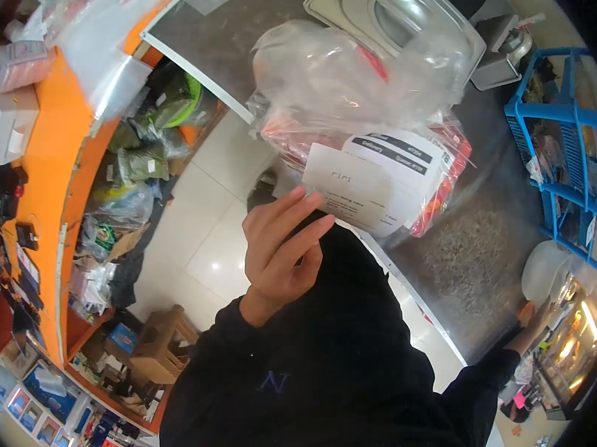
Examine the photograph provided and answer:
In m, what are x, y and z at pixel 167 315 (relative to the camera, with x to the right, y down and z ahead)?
(-0.901, 0.656, 1.330)

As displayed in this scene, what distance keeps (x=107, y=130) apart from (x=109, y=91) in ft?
0.290

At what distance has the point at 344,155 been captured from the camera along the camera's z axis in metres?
0.165

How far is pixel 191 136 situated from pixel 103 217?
0.528 m

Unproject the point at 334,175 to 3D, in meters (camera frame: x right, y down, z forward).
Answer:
(0.029, -0.037, 0.178)

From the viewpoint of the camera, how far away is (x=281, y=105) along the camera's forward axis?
6.24 inches

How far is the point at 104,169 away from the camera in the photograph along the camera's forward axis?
74.9 cm

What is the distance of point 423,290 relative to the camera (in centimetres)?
37.4

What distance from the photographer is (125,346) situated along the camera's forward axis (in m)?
1.108

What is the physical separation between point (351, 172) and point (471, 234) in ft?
1.092

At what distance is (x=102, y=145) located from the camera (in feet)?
1.053

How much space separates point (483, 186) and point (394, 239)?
0.207 metres

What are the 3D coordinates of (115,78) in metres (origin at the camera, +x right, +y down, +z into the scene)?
(-0.301, -0.248, 0.235)

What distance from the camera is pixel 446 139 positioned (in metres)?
0.169

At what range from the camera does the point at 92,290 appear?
3.047ft

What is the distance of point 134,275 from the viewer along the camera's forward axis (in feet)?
3.945
